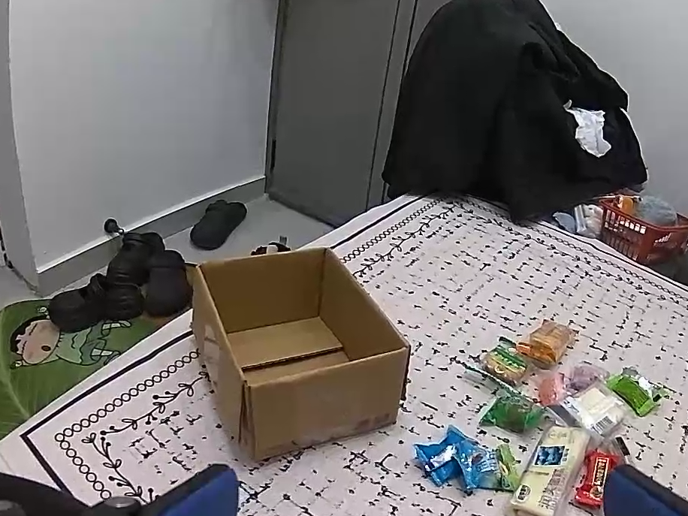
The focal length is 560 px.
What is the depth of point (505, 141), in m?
0.871
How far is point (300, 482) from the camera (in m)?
0.473
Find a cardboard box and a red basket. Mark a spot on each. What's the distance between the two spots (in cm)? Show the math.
Cardboard box: at (330, 348), depth ≈ 61.0 cm
Red basket: at (647, 242), depth ≈ 89.3 cm
Difference across the image ≈ 51.5 cm
Depth difference = 89.3 - 61.0 = 28.3 cm
Total distance = sqrt(difference across the image^2 + depth difference^2) = sqrt(51.5^2 + 28.3^2) = 58.8 cm
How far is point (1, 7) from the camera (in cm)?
83.2
